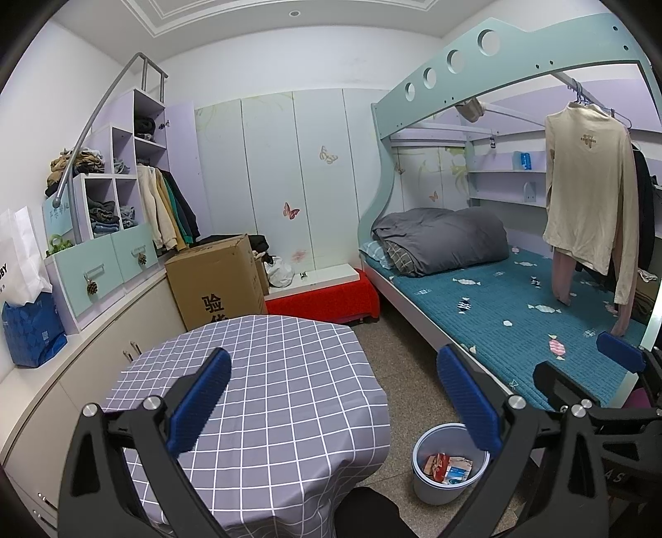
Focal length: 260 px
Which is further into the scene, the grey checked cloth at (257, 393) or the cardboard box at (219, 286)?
Probably the cardboard box.
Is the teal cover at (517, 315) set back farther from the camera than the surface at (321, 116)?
No.
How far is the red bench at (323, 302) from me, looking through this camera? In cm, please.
It's about 172.9 centimeters away.
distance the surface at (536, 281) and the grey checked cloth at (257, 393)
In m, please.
That's roughly 1.468 meters.
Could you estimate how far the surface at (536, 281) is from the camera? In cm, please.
Around 110.0 centimeters.
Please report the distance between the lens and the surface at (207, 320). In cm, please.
The camera is 124.5 centimeters from the surface at (207, 320).
